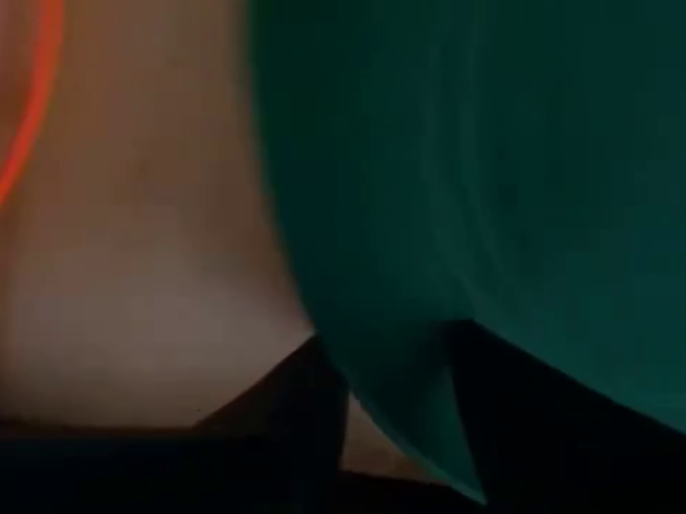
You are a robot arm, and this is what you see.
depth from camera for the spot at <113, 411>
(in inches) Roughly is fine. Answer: I'd say 4 in.
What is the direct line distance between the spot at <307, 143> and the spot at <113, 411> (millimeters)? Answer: Looks like 81 mm.
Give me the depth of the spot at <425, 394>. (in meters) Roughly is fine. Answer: I'd estimate 0.10 m.
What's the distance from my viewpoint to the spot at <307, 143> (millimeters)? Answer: Depth: 86 mm.
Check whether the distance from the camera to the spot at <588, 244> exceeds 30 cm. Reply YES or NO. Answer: NO.
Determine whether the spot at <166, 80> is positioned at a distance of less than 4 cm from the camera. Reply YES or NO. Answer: NO.
